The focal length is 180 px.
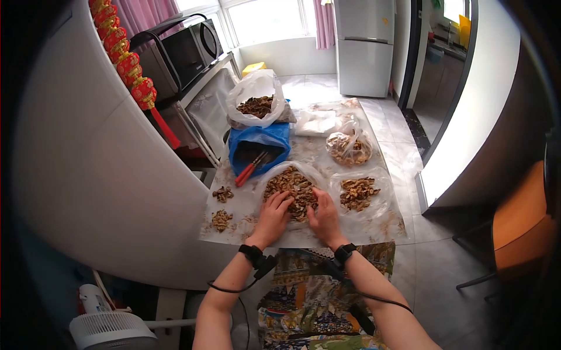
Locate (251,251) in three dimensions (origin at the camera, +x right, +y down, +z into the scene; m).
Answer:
(-0.077, 0.171, 0.368)

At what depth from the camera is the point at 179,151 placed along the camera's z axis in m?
1.13

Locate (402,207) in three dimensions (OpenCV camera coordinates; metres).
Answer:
(0.757, 0.221, 0.974)

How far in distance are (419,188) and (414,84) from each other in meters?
1.03

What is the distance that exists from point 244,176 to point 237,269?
0.31 meters

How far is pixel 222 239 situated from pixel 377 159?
56.4 cm

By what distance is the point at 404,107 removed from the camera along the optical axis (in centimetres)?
144.0

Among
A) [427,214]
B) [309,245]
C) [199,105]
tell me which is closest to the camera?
[309,245]

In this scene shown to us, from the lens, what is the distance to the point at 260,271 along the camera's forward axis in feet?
1.25

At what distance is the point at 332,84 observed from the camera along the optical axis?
6.195 ft

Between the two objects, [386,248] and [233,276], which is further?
[386,248]

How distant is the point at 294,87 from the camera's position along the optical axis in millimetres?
1916

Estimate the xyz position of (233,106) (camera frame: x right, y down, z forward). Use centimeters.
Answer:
(-17.8, -22.9, 56.1)

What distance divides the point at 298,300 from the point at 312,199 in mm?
313

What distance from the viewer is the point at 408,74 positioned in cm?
116.9

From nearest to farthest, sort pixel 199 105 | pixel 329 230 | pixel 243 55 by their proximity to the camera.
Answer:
pixel 329 230 → pixel 199 105 → pixel 243 55

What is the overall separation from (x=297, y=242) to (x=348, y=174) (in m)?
0.23

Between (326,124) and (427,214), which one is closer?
(326,124)

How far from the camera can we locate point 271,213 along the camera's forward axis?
1.404ft

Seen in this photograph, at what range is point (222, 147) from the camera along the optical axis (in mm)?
836

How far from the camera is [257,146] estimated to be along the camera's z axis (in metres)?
0.60

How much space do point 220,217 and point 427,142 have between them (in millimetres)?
1676
